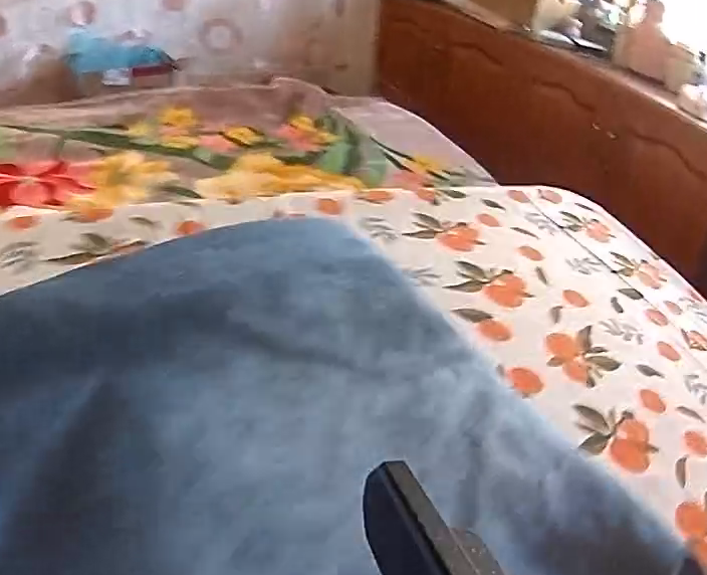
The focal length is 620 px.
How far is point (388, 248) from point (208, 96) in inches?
38.97

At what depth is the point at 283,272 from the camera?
267mm

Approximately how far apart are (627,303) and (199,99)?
1.063 m

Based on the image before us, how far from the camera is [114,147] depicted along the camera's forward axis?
1058 millimetres

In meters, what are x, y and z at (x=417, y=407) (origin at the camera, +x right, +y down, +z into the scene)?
(0.026, 0.047, 0.243)

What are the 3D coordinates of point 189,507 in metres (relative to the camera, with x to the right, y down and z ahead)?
(-0.049, 0.068, 0.179)

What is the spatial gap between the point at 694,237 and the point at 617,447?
1223 mm

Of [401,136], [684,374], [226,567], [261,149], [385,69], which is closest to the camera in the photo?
[226,567]

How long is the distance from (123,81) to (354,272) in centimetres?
161.9

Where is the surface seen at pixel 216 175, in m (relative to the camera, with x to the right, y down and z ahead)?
(-0.229, -0.193, 1.028)

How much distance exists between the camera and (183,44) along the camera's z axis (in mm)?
1861

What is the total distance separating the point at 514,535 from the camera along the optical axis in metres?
0.202

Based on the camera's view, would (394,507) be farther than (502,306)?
No

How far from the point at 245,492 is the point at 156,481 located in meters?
0.029

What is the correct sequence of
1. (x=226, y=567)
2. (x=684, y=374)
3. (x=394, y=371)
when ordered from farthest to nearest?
(x=684, y=374) → (x=394, y=371) → (x=226, y=567)

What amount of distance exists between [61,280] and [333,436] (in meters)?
0.121

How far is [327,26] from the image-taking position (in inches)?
81.02

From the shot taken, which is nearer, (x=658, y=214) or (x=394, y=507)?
(x=394, y=507)

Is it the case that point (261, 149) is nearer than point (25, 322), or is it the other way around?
point (25, 322)

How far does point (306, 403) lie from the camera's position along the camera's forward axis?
8.99 inches

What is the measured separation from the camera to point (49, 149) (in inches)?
39.85

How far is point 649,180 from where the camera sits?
139.3 centimetres

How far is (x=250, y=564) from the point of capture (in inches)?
6.70
